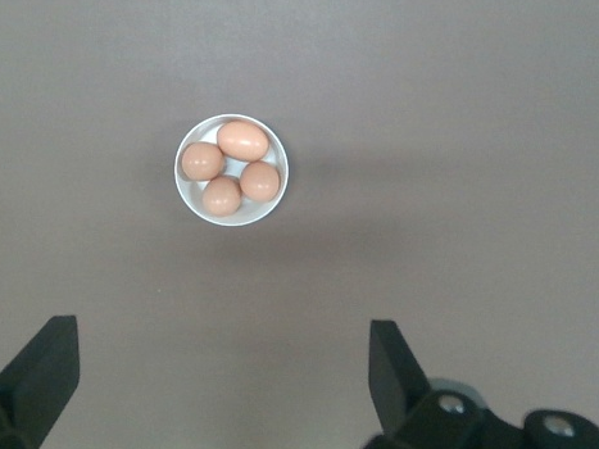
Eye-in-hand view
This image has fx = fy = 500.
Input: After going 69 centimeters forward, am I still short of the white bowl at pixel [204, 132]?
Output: no
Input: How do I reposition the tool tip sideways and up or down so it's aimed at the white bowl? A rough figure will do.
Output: 5 centimeters to the left and 4 centimeters up
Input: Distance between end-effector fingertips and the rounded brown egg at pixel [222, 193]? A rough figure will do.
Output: ~36 centimeters
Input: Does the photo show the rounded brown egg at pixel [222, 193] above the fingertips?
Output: yes
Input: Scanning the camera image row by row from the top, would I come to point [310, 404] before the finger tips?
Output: no
